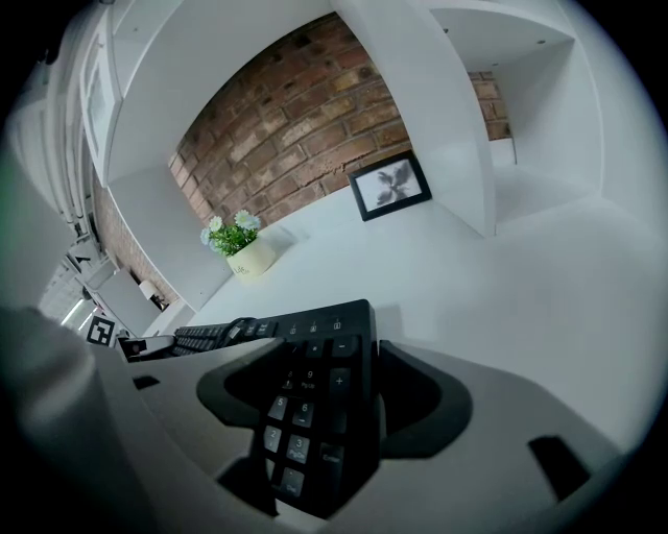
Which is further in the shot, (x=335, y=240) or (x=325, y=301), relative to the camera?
(x=335, y=240)

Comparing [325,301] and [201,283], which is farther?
[201,283]

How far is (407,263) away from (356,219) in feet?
0.704

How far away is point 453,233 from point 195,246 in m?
0.685

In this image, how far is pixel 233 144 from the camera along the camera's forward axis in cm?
37.0

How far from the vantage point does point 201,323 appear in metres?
0.315

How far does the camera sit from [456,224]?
7.46 inches

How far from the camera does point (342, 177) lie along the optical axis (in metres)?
0.402

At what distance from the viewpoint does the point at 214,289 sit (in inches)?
18.46

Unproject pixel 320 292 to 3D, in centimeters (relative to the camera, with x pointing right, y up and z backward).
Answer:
(-1.9, -4.1, -21.6)

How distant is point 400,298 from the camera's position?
150 mm

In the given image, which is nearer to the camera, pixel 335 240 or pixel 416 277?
pixel 416 277

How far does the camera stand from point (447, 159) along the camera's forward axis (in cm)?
16.4

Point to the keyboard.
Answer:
[261, 332]

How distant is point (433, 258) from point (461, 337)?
10.0 centimetres

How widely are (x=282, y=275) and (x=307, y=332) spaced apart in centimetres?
21.8

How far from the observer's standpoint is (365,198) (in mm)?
324

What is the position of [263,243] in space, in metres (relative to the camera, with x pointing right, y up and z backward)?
(-0.181, 0.051, -0.383)
